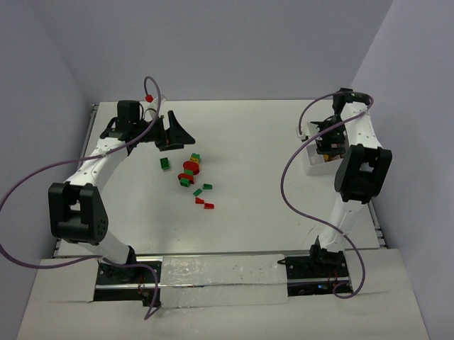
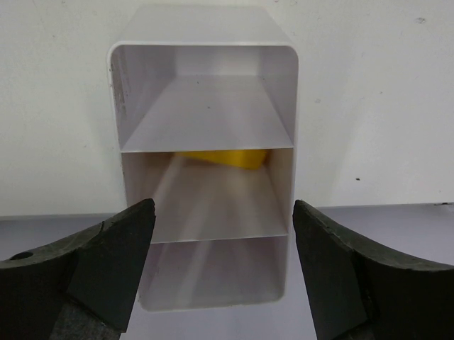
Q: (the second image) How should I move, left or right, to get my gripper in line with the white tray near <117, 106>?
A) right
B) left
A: B)
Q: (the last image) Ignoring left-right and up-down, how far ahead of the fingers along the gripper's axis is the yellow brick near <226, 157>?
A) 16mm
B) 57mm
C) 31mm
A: B)
